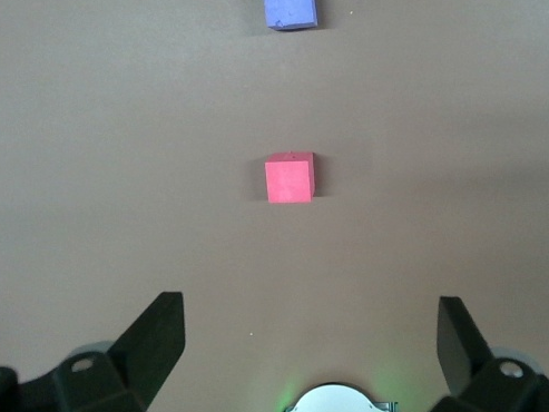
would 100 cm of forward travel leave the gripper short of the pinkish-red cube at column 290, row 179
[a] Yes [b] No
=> [b]
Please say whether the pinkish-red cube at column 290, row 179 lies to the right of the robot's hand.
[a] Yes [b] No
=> [b]
